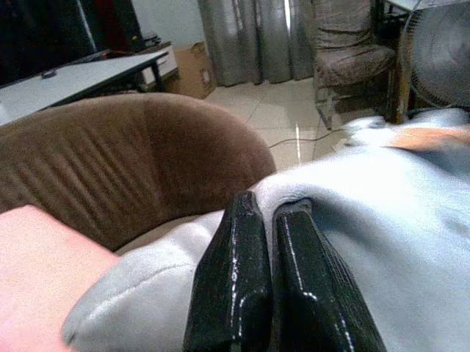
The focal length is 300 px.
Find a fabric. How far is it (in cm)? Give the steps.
Position in the image: (118, 165)
Edges: (113, 96), (148, 230)
Size in pixels = √((148 − 113)² + (230 − 96)²) = 138 px
Real size ≈ 36.6 cm
Distance = focal length × real size / size in pixels = 300 × 36.6 / 138 = 79.6 cm
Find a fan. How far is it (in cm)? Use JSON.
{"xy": [435, 45], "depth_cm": 90.7}
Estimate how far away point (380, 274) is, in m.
0.09
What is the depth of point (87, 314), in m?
0.10
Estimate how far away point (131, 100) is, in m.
0.79
